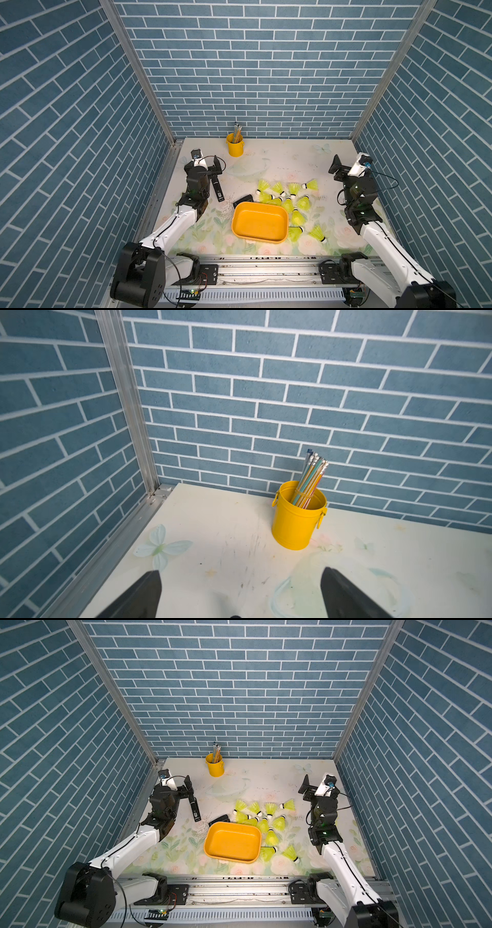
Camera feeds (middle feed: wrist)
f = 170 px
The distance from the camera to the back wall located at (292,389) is 39.0 cm.
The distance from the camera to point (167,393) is 44.1 cm.
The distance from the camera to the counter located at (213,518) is 45.1 cm.
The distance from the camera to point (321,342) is 34.2 cm.
